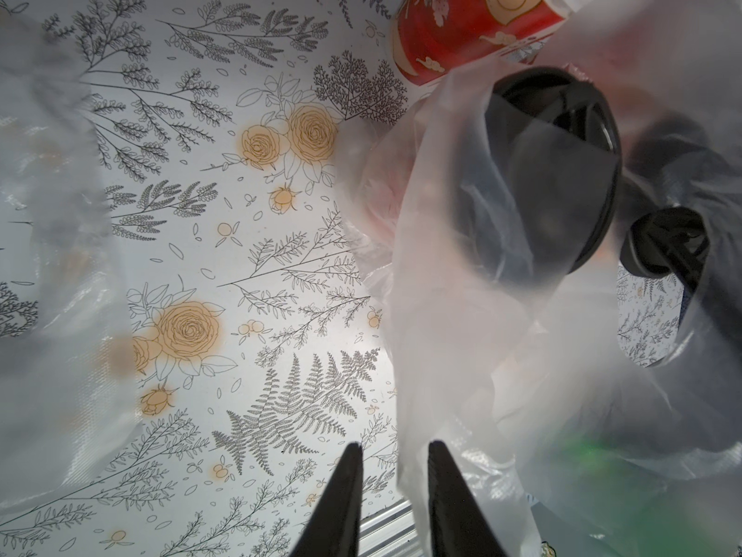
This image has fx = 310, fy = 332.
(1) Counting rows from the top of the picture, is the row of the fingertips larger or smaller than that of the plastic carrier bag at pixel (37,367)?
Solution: The row number is larger for the fingertips.
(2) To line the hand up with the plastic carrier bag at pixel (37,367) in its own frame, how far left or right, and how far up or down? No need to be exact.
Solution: In the gripper's own frame, pointing the fingers straight at the plastic carrier bag at pixel (37,367) calls for a shift of 23 cm to the left and 5 cm down.
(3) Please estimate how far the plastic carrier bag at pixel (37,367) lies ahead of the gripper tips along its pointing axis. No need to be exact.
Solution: The plastic carrier bag at pixel (37,367) is 10 cm ahead.
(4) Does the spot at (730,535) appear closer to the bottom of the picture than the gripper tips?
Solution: Yes.
